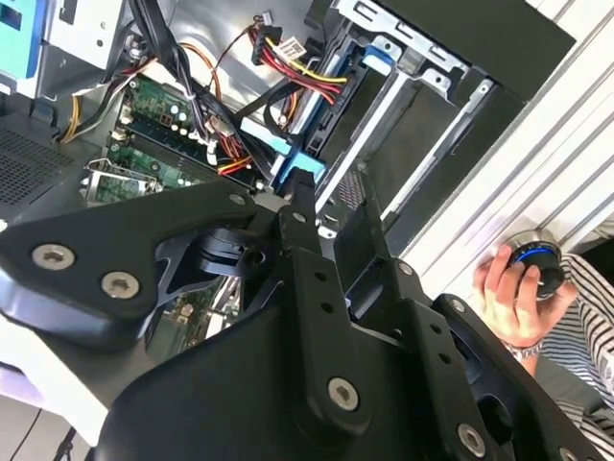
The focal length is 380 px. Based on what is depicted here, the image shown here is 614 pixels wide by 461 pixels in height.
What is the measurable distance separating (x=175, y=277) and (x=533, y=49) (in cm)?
21.1

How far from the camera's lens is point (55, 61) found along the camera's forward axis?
9.05 inches

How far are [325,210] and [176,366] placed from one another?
0.753ft

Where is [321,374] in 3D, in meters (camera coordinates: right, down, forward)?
(0.003, 0.024, 0.064)

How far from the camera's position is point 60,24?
0.671 ft

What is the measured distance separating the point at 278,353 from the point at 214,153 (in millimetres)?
282

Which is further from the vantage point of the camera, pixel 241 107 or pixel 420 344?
pixel 241 107

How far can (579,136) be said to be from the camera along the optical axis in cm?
39.7

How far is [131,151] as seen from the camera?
1.299 ft

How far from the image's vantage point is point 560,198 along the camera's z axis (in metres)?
0.436

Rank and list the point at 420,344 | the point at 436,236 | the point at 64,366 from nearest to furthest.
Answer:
the point at 64,366, the point at 420,344, the point at 436,236

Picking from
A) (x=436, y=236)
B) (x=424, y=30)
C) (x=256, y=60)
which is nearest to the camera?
(x=424, y=30)

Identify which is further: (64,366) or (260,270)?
(260,270)

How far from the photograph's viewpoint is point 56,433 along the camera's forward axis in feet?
4.175

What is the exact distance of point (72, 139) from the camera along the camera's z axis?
15.39 inches

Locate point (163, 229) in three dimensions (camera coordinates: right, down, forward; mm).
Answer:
(-31, 0, 84)

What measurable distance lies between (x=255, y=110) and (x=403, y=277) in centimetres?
27.2

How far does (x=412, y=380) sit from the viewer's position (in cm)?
7.9

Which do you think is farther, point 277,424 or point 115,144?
point 115,144

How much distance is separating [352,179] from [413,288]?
27.3 centimetres

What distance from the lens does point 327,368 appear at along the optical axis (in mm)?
65

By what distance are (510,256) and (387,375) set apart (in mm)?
440

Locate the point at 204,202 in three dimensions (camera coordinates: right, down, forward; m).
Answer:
(-0.026, -0.007, 0.100)
